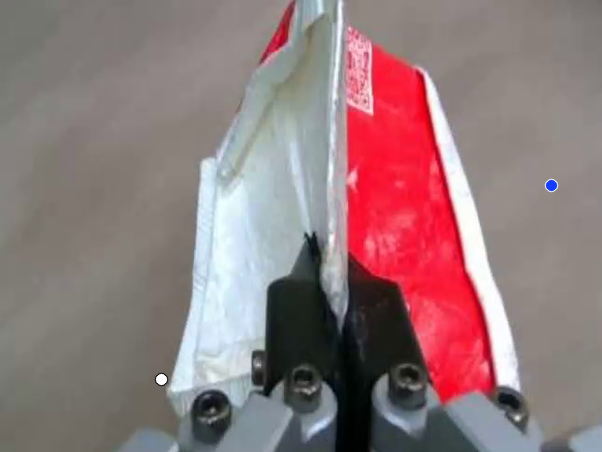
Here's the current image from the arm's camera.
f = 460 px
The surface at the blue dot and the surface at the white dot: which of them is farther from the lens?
The surface at the blue dot

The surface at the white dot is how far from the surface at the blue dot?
15.1 inches

